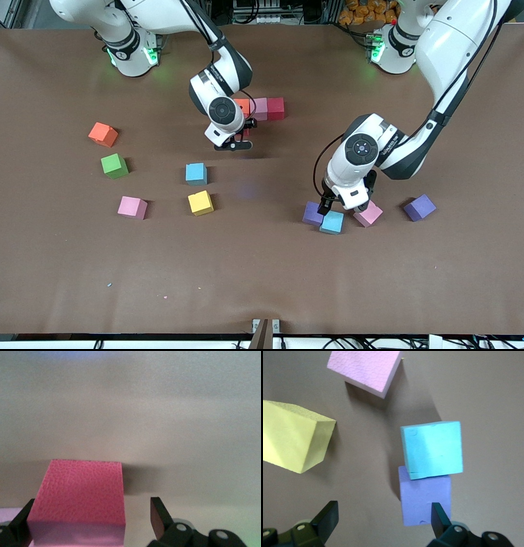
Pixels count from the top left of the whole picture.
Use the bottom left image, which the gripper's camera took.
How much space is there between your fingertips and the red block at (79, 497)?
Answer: 1.6 inches
